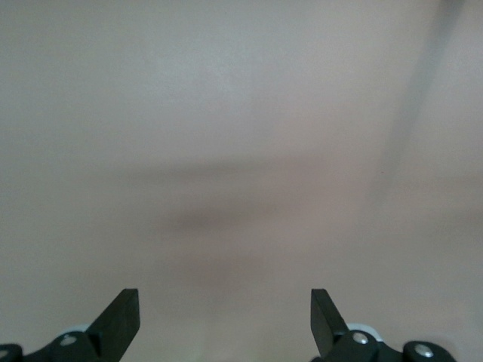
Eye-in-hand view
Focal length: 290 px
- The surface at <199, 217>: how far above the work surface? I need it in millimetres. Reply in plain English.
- Its height is 0 millimetres.
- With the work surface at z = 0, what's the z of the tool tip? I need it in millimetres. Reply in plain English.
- The tips are 435 millimetres up.
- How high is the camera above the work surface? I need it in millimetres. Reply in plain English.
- It's 577 millimetres up.
